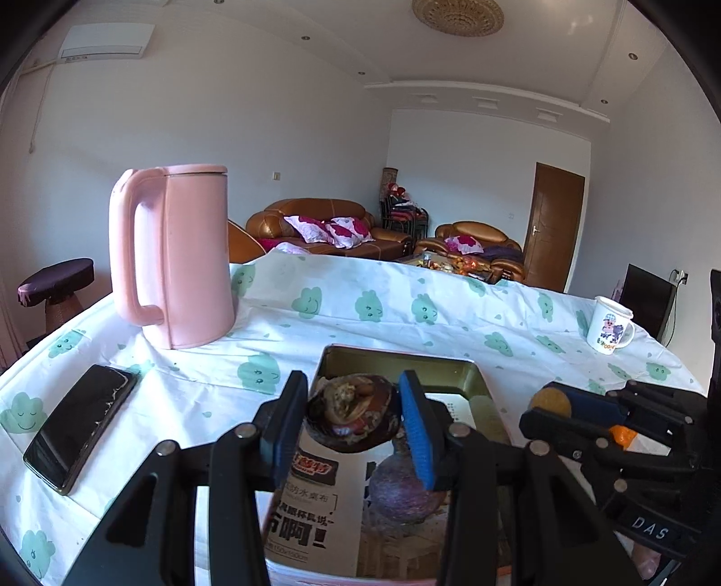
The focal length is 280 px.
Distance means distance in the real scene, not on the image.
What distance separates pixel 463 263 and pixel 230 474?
8.082 feet

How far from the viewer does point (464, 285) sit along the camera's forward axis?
1.537ft

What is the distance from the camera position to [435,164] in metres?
4.064

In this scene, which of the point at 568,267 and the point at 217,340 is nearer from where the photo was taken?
the point at 217,340

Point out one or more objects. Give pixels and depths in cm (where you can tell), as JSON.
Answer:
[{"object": "pink kettle", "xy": [174, 257], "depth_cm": 25.3}, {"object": "white cartoon mug", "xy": [611, 325]}, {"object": "dark brown mangosteen", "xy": [352, 417], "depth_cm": 10.0}, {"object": "black phone", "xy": [81, 428]}, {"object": "open tin box", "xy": [401, 361], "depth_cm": 25.9}, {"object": "purple fruit", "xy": [401, 492], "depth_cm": 12.7}]

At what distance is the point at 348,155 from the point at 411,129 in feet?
5.108

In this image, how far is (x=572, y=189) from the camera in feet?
9.827

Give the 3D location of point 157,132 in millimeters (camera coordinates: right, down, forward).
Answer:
(-1547, -1395, 1425)

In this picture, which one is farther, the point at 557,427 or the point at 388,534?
the point at 388,534

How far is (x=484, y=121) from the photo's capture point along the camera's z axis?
3395 mm

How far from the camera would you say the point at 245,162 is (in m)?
2.283

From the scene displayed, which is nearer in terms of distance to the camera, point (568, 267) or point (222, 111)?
point (222, 111)

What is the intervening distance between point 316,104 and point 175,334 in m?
3.541

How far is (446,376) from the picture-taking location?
0.262 m

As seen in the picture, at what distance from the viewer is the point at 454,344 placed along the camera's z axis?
0.375 m

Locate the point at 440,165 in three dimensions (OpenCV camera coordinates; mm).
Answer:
(1481, -2404, 4029)

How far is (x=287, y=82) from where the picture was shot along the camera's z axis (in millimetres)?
2236

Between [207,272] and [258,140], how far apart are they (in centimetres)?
272.2
